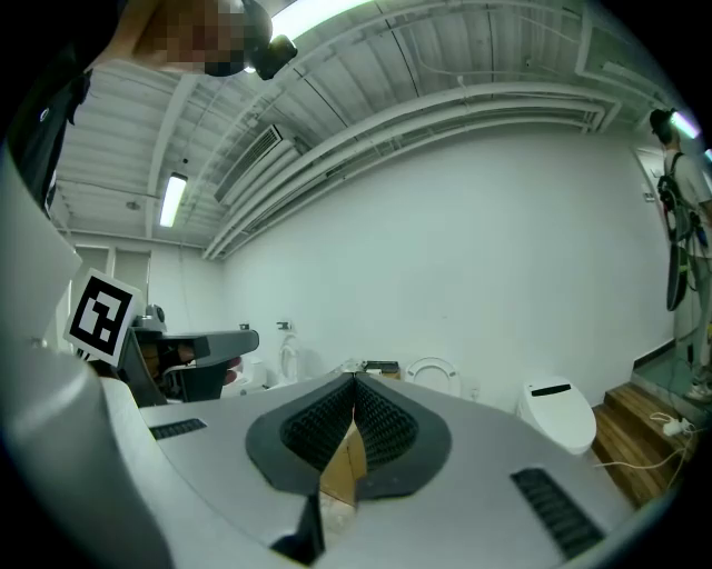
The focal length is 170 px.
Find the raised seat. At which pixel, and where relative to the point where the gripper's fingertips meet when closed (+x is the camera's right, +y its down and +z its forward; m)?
(434,372), offset (0.528, 0.530, 0.883)

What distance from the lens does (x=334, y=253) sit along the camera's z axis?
5.685 ft

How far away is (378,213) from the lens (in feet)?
4.974

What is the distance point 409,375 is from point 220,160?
281.3 centimetres

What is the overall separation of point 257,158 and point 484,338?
2.532 m

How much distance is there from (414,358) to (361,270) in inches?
35.56

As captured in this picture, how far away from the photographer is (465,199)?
1145 mm

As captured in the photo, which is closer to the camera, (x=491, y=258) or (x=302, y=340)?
(x=491, y=258)

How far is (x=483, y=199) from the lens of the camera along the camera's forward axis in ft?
3.523

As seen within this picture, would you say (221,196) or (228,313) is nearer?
(221,196)

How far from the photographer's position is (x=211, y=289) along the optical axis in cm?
301.8

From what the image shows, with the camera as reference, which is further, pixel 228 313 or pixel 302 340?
pixel 228 313

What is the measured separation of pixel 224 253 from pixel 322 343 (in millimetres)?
3257

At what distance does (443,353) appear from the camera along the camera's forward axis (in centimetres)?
116.5

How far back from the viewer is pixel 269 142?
116.1cm

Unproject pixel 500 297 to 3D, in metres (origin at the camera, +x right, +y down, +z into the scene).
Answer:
(1.042, 0.085, 1.000)

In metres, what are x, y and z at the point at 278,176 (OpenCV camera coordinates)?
(-0.804, -1.139, 1.478)

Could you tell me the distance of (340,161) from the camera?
56.22 inches
